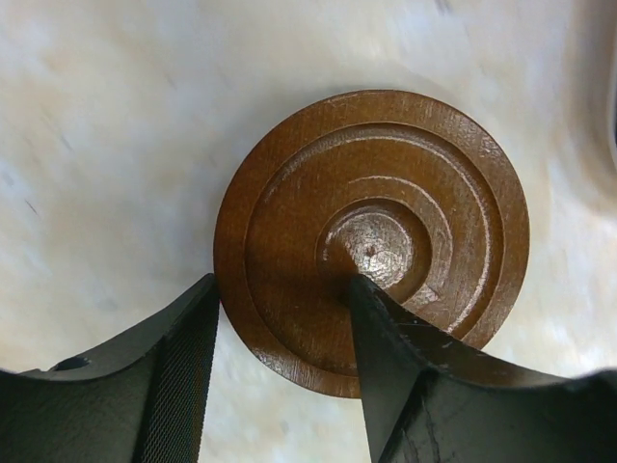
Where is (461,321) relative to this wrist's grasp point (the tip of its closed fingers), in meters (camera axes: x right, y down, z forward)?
(0.063, 0.013, 0.002)

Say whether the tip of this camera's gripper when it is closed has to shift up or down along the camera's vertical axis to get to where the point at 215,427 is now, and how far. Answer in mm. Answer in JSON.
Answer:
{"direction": "down", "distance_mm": 59}

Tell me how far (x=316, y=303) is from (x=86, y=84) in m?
0.11

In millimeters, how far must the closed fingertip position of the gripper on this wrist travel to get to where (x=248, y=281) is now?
14

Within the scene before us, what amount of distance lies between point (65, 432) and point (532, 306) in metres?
0.16

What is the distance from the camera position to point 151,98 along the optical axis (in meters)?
0.14

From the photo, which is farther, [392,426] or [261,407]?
[261,407]

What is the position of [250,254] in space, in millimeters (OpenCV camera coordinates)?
(-20, 8, 139)

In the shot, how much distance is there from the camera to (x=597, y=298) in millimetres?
164

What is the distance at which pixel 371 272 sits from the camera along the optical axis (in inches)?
5.73

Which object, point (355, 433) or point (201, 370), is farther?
point (355, 433)

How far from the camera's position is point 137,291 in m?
0.15

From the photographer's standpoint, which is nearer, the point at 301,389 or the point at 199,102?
the point at 199,102

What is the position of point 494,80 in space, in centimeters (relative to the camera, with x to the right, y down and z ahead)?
(6.2, -5.1, 14.4)

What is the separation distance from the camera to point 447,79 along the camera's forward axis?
14.3cm

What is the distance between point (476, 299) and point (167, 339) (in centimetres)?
10.9

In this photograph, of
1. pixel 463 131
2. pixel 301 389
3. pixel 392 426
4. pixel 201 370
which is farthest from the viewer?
pixel 301 389

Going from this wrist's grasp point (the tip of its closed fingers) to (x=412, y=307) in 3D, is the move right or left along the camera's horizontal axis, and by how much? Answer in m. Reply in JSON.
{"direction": "right", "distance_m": 0.045}

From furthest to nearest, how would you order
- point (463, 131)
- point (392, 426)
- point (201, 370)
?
point (463, 131), point (201, 370), point (392, 426)

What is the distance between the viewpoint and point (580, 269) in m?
0.16

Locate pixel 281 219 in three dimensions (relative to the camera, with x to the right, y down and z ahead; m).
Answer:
(-0.009, -0.004, 0.137)

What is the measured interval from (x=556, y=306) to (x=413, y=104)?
0.10 metres

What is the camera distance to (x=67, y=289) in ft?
0.48

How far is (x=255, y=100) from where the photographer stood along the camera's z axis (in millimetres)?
139

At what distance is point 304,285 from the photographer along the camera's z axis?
14.4 centimetres

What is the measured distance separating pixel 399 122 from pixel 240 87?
5.3 cm

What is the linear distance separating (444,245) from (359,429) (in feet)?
0.28
